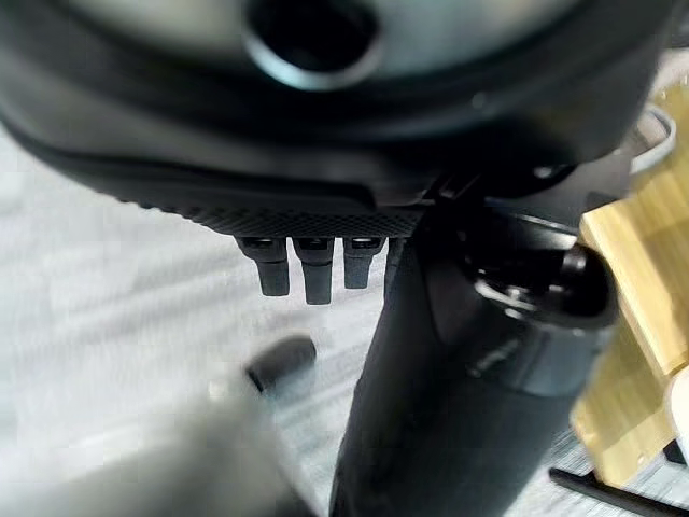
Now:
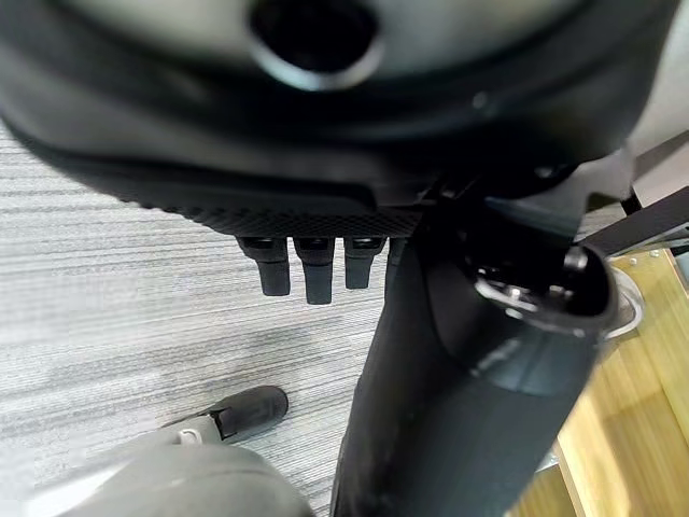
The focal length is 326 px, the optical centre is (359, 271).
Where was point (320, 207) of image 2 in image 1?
on the gripper
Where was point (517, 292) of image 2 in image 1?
on the gripper
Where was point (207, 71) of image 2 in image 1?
on the gripper
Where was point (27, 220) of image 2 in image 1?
hidden
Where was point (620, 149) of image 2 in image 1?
on the gripper
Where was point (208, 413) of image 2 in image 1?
hidden
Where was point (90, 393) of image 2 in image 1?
[174, 293]
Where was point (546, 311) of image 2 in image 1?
on the gripper
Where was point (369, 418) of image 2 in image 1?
on the gripper
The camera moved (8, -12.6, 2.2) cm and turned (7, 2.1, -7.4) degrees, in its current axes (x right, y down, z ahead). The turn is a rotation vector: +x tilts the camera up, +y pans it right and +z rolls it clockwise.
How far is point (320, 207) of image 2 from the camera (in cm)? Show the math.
Same point in image 1: it moves with the camera, so can't triangulate
Estimated depth ~ 6.6 cm
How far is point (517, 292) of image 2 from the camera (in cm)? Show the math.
Same point in image 1: it moves with the camera, so can't triangulate
Estimated depth ~ 5.4 cm
